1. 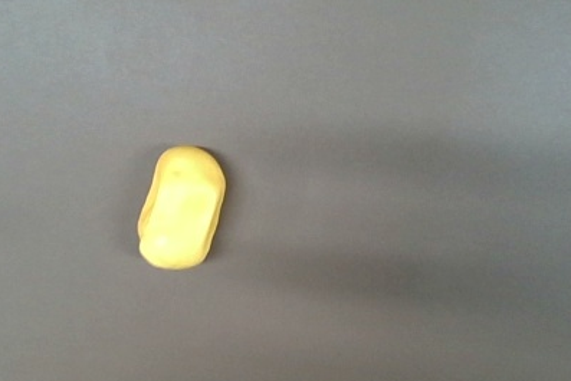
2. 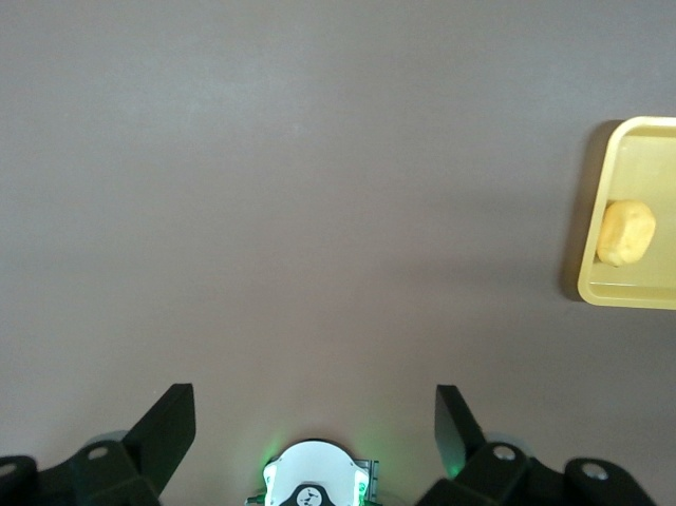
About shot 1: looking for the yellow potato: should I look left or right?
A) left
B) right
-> A
